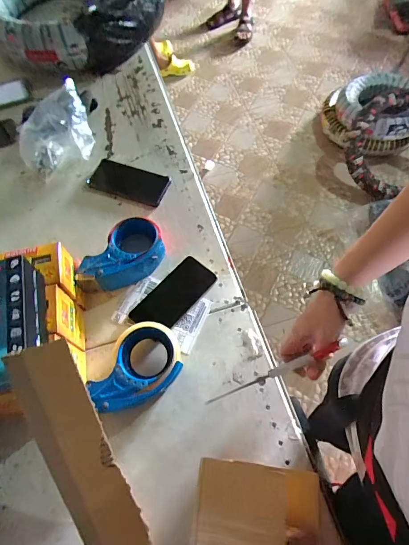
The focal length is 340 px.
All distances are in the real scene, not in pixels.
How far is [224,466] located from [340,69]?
247.1cm

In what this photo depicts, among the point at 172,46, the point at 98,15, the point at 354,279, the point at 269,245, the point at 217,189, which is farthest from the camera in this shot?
the point at 172,46

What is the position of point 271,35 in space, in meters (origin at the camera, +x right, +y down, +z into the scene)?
(0.443, -1.580, 2.258)

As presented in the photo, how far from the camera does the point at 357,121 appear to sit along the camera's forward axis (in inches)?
60.04

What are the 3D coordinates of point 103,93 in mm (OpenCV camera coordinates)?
(-250, -444, 841)

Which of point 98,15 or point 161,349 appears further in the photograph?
point 98,15

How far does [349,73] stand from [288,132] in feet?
2.374

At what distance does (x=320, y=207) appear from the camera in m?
1.607

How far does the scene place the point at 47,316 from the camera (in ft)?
1.522

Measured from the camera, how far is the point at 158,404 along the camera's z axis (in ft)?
1.680

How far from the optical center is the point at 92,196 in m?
0.701

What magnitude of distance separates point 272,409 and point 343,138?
1.582m

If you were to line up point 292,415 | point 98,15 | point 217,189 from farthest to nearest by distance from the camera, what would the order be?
1. point 217,189
2. point 98,15
3. point 292,415

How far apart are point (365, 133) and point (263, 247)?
726mm

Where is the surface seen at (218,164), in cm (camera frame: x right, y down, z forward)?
(7.1, -56.6, 178.3)

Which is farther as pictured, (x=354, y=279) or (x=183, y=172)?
(x=183, y=172)

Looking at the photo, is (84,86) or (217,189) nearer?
(84,86)

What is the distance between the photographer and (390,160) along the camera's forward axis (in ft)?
5.769

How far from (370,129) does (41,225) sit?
1524 mm

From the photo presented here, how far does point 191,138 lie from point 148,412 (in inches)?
65.22

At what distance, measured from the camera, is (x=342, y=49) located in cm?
221.9

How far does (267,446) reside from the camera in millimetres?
488

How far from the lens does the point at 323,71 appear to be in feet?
7.029
